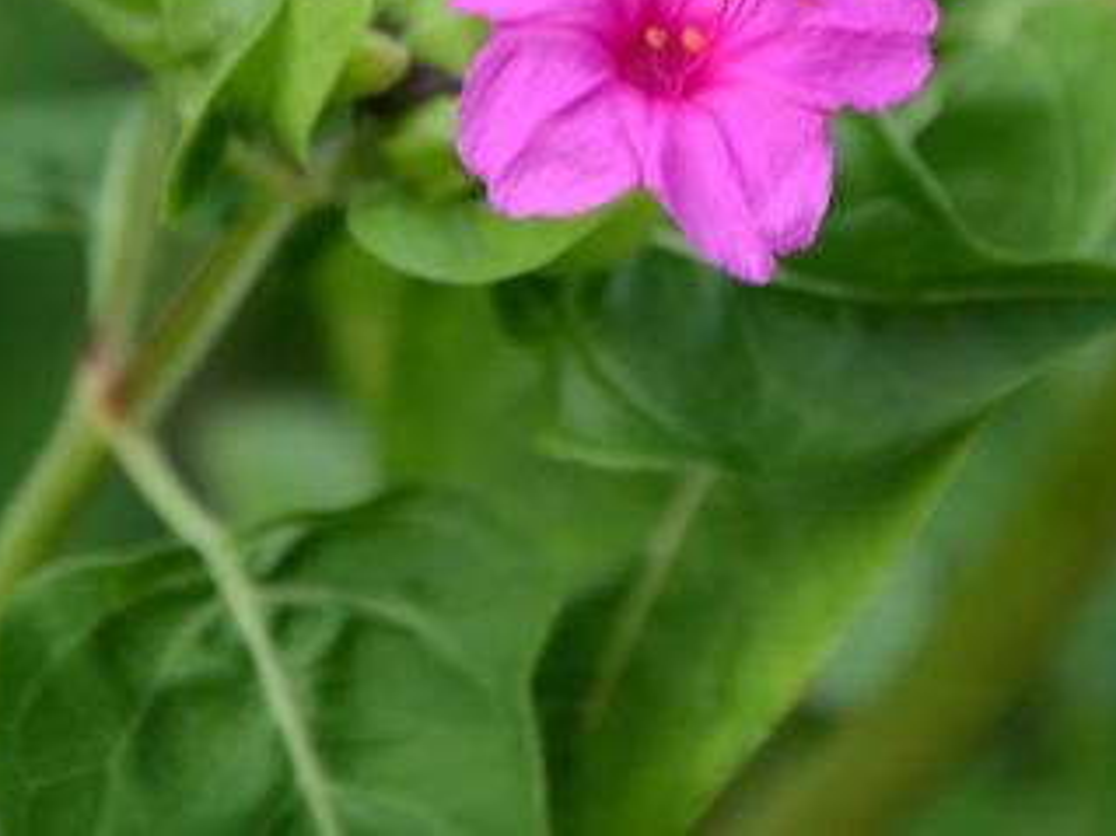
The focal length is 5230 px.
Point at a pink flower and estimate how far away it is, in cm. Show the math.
Position in the image: (680, 47)
Edge pixels: (453, 5), (928, 64)
Size in the image = √((928 - 453)² + (64 - 5)²) = 479 px
Real size ≈ 2.4 cm
Depth = focal length · real size / size in the image = 5230 · 2.4 / 479 = 26.2 cm
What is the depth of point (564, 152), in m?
0.259
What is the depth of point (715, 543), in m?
0.292
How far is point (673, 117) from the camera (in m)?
0.261
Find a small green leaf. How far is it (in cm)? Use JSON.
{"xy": [806, 355], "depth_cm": 27.7}
